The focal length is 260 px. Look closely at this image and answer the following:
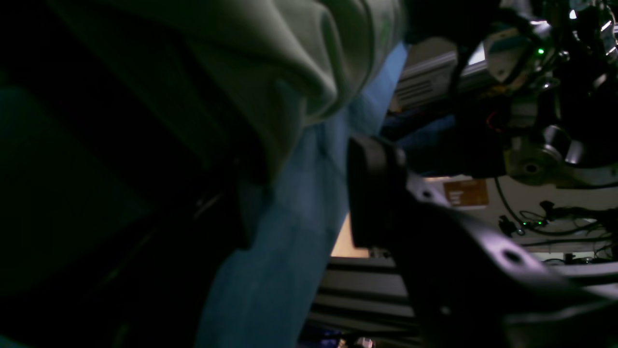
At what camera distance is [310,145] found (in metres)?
0.183

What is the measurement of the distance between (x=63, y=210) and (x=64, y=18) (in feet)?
0.179

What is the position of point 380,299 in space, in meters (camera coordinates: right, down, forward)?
(0.062, 0.114, 0.244)

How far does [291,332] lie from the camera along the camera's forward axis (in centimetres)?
15.0

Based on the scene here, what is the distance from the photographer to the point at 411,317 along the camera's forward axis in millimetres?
223

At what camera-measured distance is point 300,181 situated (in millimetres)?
170

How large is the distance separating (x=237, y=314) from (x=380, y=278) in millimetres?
176

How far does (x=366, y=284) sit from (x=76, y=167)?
246 millimetres

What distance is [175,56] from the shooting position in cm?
8.2

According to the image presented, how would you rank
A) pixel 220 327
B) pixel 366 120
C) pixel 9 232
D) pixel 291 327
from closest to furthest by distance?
1. pixel 9 232
2. pixel 220 327
3. pixel 291 327
4. pixel 366 120

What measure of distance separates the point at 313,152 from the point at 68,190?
0.132m

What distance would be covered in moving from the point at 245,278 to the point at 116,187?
69mm

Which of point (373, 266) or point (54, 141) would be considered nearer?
point (54, 141)

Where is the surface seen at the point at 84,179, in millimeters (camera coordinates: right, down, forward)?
(-71, 1, 80)

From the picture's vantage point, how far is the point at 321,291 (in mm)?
276

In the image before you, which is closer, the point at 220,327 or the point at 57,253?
the point at 57,253

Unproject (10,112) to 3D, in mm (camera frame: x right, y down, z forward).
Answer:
(-81, -17, 68)

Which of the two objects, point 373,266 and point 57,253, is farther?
point 373,266

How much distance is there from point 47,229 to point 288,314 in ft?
0.384

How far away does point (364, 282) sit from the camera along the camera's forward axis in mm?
263

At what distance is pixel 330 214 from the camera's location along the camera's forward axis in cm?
19.8

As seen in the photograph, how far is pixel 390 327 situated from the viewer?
23.7 centimetres

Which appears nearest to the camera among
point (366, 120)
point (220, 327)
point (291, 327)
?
point (220, 327)
